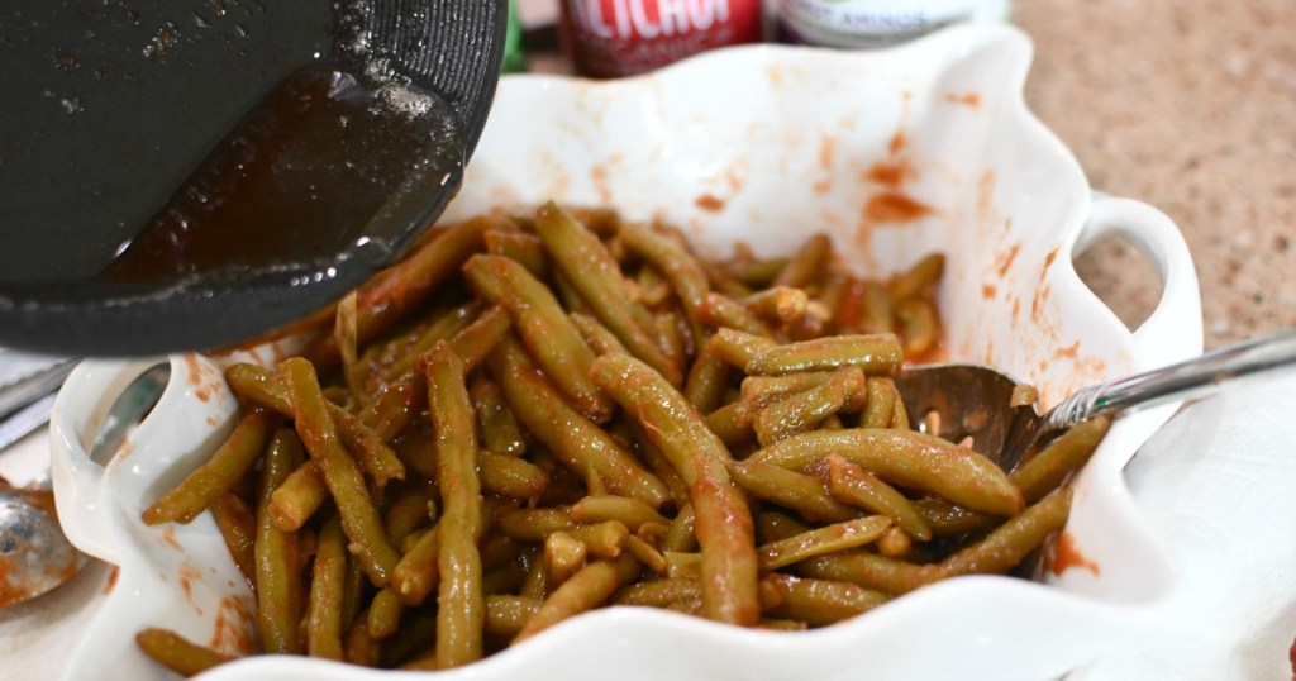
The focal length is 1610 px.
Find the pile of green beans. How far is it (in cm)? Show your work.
Position in the image: (598, 451)
Edges: (144, 515), (1102, 424)
Apparent size = √((1102 - 144)² + (515 - 424)²) = 962 px
Actual size ≈ 23.1 cm
Depth = focal length · actual size / apparent size = 1610 · 23.1 / 962 = 38.7 cm
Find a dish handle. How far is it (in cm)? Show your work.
Position in the image: (141, 447)
Edges: (60, 522), (205, 361)
Apparent size = √((205 - 60)² + (522 - 361)²) = 217 px
Actual size ≈ 5.2 cm
Depth = focal length · actual size / apparent size = 1610 · 5.2 / 217 = 38.6 cm
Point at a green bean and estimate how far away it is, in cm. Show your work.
Position in the image: (456, 512)
Edges: (448, 346), (462, 665)
Apparent size = √((462 - 448)² + (665 - 346)²) = 319 px
Actual size ≈ 7.3 cm
Depth = focal length · actual size / apparent size = 1610 · 7.3 / 319 = 36.8 cm
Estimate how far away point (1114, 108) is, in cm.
53.9
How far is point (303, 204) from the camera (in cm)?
34.9
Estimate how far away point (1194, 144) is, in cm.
51.8
